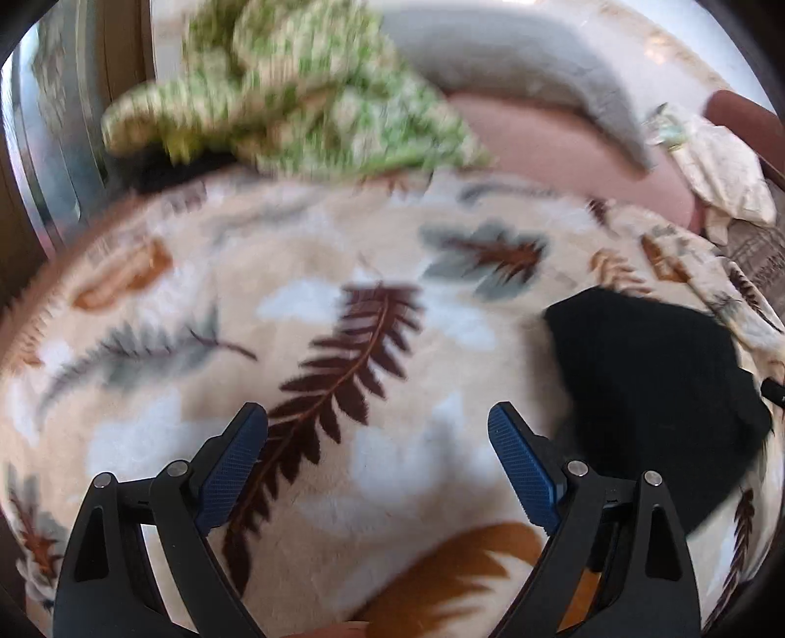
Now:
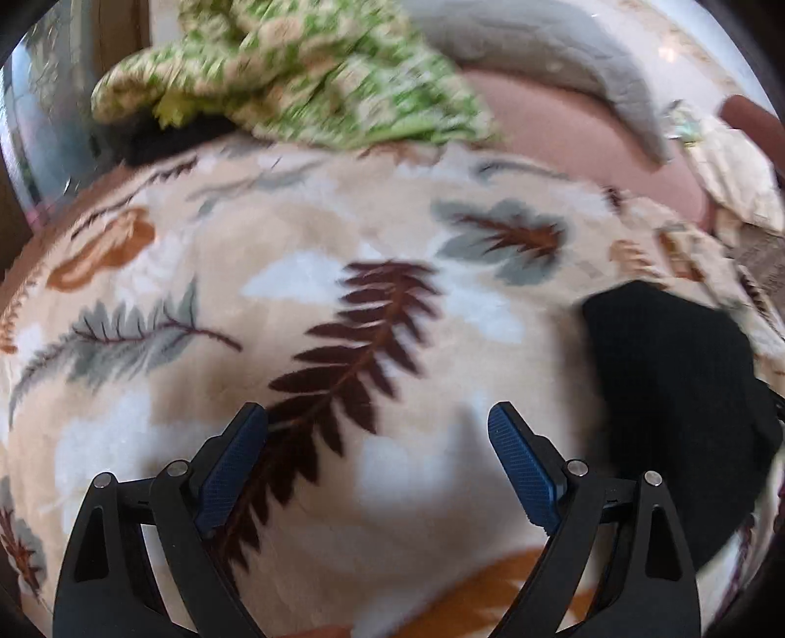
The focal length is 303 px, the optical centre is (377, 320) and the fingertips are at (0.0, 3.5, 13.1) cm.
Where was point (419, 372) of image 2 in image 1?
[403, 375]
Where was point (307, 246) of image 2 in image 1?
[309, 274]
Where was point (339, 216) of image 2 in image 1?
[336, 247]
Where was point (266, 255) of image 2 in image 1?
[274, 282]
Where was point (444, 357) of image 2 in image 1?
[425, 363]
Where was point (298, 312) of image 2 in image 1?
[302, 328]
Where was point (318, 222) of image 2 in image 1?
[317, 253]
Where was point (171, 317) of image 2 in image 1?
[195, 334]
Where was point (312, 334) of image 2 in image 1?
[314, 346]
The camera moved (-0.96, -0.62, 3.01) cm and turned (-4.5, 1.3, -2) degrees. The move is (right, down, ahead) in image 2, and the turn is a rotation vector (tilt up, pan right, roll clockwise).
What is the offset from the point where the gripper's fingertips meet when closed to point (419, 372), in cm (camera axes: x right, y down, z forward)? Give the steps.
In image 1: (403, 375)
Lens distortion: small
Corrected for the turn = (403, 375) rotated by (4.5, -1.3, 2) degrees = (394, 351)
Shift in x = 394 - 419 = -25 px
Pixels from centre = 394 - 377 = 17 px
Depth = (focal length * move right - pixels from centre * move ahead) / shift = (303 * (-0.96) - 17 * 3.01) / (-25) = (-290.88 - 51.17) / (-25) = -342.05 / (-25) = 13.7 cm
Right of the camera = (x - centre x) * depth / focal length = (419 - 377) * 13.7 / 303 = 1.9 cm
Down from the camera = (y - centre y) * depth / focal length = (372 - 320) * 13.7 / 303 = 2.4 cm
From the fingertips = (right, down, depth) - fingertips = (1.9, 2.4, 13.7) - (0.0, 3.5, 13.1) = (1.9, -1.1, 0.6) cm
If I closed now, would that point be between the fingertips? maybe
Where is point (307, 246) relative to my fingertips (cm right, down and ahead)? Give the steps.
In image 1: (309, 274)
Lens distortion: small
Corrected for the turn = (309, 274) rotated by (4.5, -1.3, 2) degrees = (303, 246)
Shift in x = 303 - 307 = -4 px, too small to triangulate
Depth by eye ~ 15.8 cm
Right of the camera ~ -3.8 cm
Down from the camera ~ -4.0 cm
From the fingertips = (right, down, depth) - fingertips = (-3.8, -4.0, 15.8) - (0.0, 3.5, 13.1) = (-3.8, -7.5, 2.7) cm
If I closed now, would that point be between the fingertips? no
